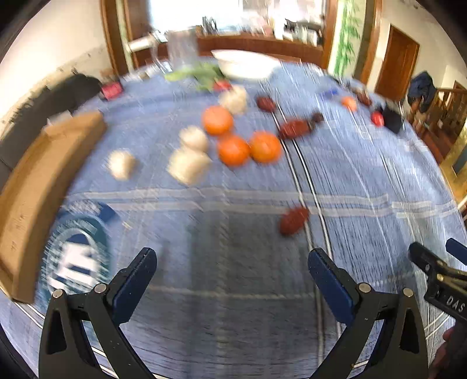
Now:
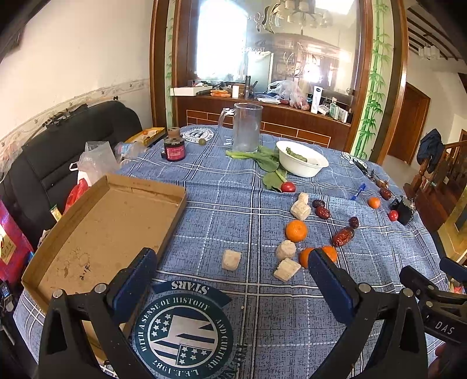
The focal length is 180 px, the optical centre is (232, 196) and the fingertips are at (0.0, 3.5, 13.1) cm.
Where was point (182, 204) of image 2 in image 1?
[97, 126]
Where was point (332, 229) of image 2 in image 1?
[281, 123]
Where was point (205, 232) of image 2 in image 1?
[113, 147]
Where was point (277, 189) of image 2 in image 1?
[208, 92]
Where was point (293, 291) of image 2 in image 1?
[200, 197]
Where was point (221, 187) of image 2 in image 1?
[144, 104]
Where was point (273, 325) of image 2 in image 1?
[160, 252]
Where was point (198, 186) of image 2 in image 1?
[121, 110]
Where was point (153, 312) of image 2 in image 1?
[51, 241]
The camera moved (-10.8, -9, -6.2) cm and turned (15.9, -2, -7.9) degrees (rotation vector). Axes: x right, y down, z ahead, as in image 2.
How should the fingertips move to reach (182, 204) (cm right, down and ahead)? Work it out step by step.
Match in image 1: (97, 126)
Lens distortion: too large to triangulate
Depth by eye ≈ 29.7 cm
Right of the camera ≈ -8.6 cm
Down from the camera ≈ 1.3 cm
From the fingertips = (right, down, depth) - fingertips = (-8.6, 1.3, 29.7) - (0.0, 3.5, 13.1) = (-8.6, -2.2, 16.6) cm
Between the fingers? no
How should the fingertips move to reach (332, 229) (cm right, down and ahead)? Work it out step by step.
Match in image 1: (281, 123)
Lens distortion: too large to triangulate
Depth by eye ≈ 30.4 cm
Right of the camera ≈ 19.1 cm
Down from the camera ≈ 6.4 cm
From the fingertips = (right, down, depth) - fingertips = (19.1, 6.4, 30.4) - (0.0, 3.5, 13.1) = (19.1, 2.9, 17.3) cm
Between the fingers? no
